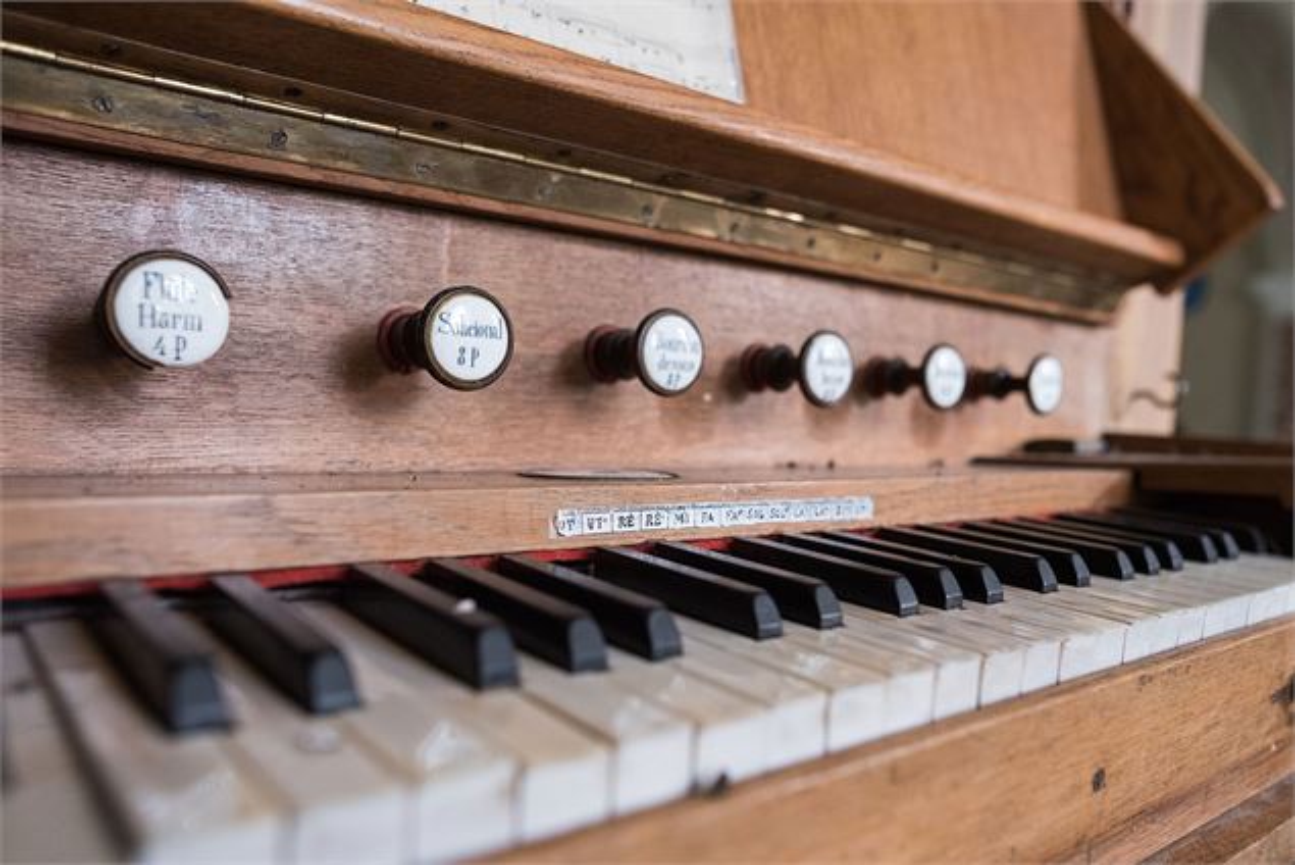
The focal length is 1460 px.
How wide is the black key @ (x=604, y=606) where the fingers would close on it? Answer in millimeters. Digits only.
13
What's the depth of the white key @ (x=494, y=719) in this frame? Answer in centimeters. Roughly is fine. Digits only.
44
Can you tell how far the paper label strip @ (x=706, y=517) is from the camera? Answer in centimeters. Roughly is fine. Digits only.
68
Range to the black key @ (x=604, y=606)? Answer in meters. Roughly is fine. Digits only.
0.52
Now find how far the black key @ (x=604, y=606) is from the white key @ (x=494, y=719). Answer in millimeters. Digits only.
91
